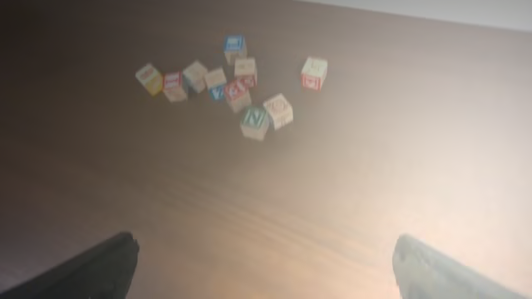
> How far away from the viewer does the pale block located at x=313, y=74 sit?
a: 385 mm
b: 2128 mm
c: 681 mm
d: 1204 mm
a
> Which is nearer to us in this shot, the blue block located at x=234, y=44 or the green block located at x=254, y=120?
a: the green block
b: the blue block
a
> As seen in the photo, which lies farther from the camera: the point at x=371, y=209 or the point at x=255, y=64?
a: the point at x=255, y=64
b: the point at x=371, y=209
a
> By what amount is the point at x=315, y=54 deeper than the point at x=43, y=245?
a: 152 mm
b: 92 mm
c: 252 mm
b
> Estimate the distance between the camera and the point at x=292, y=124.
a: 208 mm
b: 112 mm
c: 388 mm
c
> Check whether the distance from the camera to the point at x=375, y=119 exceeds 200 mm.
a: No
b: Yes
b
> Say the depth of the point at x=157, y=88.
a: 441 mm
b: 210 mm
a
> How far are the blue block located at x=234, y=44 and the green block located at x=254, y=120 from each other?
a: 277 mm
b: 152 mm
b
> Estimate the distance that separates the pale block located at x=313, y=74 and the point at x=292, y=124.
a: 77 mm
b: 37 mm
a
